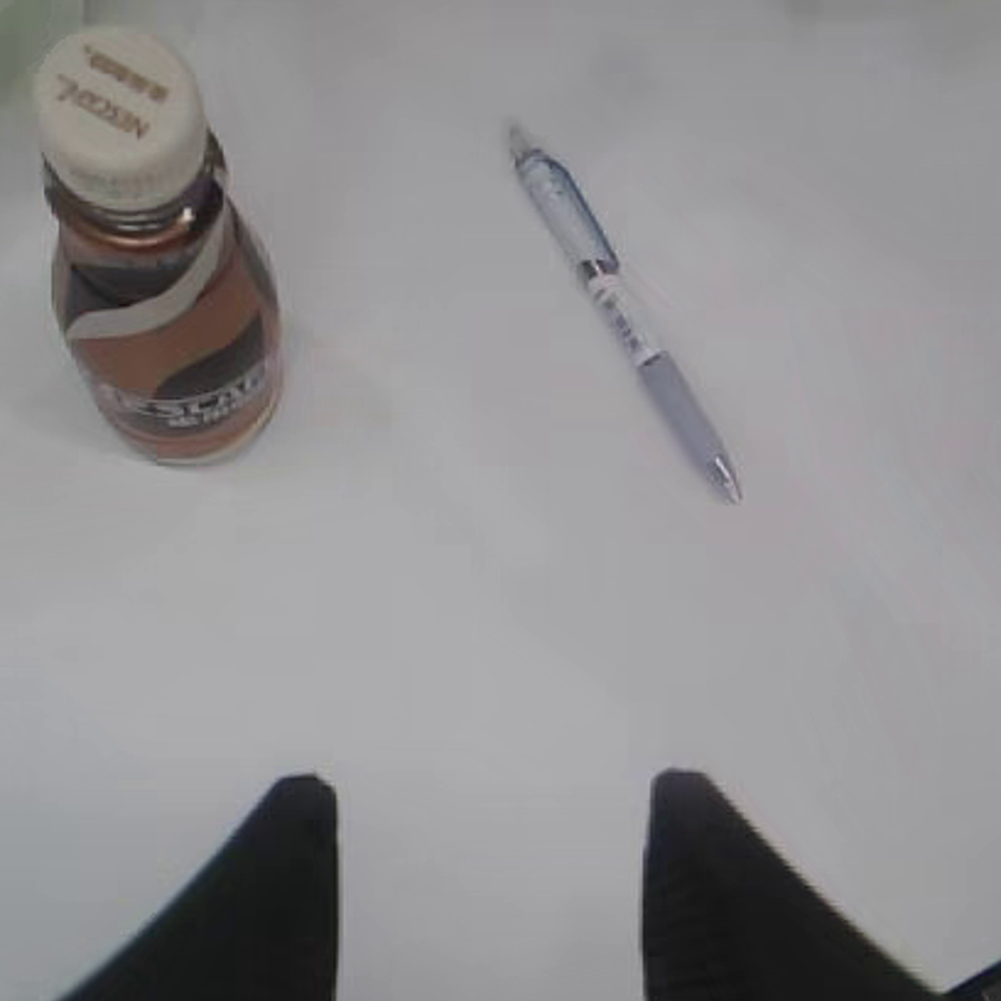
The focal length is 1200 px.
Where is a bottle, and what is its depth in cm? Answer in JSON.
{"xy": [163, 288], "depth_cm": 28.0}
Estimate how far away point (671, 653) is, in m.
0.40
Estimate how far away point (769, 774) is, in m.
0.39
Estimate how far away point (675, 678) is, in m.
0.39
